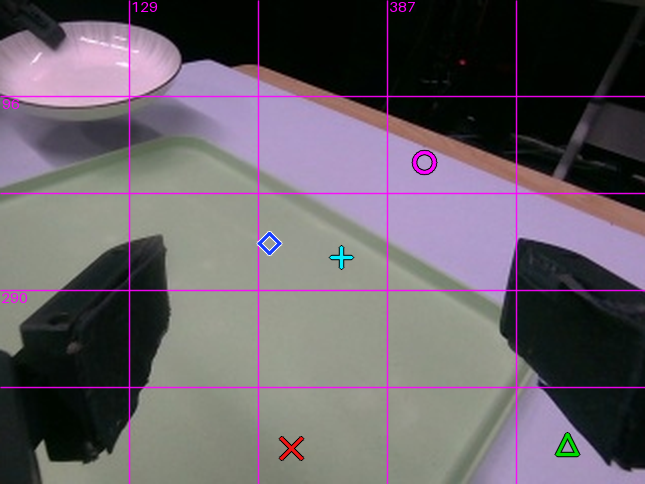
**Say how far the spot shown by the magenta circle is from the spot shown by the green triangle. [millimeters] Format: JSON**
{"result_mm": 313}

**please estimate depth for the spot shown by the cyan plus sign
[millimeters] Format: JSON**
{"result_mm": 334}

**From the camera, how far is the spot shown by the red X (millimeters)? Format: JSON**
{"result_mm": 214}

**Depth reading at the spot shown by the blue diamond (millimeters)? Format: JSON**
{"result_mm": 337}

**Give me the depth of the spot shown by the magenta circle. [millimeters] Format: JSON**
{"result_mm": 484}

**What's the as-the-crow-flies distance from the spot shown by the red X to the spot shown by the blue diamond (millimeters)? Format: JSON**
{"result_mm": 161}

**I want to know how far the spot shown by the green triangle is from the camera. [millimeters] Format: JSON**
{"result_mm": 237}

